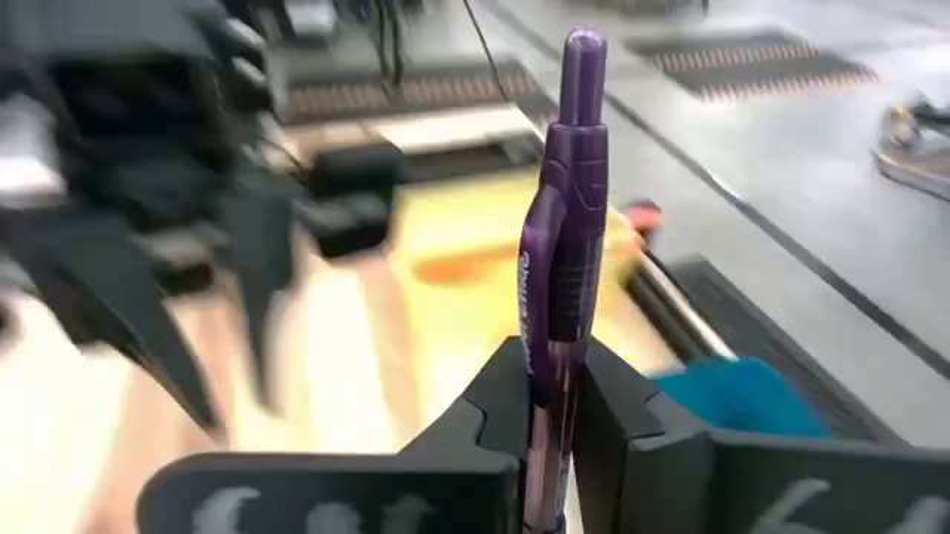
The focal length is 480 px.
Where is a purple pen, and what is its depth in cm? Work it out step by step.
Location: (566, 223)
Edge pixels: (518, 276), (597, 286)
Apparent size = sqrt((597 - 518)**2 + (286 - 276)**2) = 80 px
Actual size ~ 1.4 cm
Depth = focal length * actual size / apparent size = 480 * 1.4 / 80 = 8.4 cm
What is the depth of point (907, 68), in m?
3.22
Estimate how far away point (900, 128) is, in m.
2.43
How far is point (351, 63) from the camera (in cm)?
311.4
